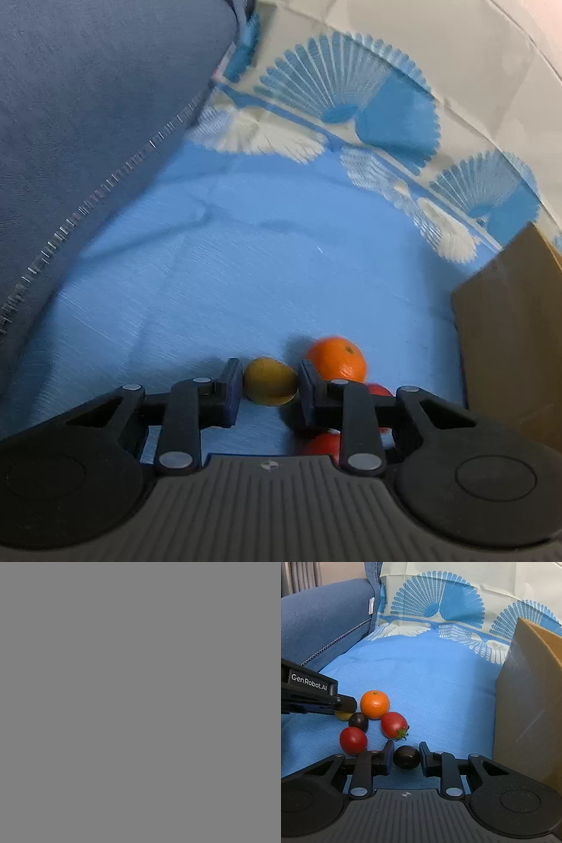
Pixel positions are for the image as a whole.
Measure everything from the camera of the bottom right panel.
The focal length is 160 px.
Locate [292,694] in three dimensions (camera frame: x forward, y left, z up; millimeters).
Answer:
(90, 93, 7)

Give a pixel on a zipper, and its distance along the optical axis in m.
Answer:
(336, 643), 0.308 m

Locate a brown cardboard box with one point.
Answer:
(538, 713)

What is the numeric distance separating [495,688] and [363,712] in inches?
8.89

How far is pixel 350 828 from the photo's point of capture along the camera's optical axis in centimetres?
3.4

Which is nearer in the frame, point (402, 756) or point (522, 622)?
point (402, 756)

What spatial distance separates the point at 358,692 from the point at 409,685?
0.081m

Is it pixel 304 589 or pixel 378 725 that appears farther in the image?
pixel 304 589

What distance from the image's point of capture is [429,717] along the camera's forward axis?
217mm

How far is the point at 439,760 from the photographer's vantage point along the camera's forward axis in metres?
0.099

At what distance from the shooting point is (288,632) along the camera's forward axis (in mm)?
182

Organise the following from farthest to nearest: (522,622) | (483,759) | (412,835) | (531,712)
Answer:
1. (522,622)
2. (531,712)
3. (483,759)
4. (412,835)

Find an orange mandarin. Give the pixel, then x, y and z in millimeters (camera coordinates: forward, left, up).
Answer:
(375,704), at (188, 55, -3)

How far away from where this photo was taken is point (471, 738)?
200 mm

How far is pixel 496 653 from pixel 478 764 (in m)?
0.344

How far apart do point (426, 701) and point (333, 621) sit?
26.2 cm

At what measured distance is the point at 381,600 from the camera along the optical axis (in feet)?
1.374

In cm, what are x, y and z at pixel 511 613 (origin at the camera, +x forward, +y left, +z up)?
(35.7, -26.2, 25.2)

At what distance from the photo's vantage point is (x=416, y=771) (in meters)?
0.162

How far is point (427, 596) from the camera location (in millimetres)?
395

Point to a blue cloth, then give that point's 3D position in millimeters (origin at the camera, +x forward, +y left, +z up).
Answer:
(430, 674), at (282, -16, 50)

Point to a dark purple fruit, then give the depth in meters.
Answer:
(406, 757), 0.125 meters
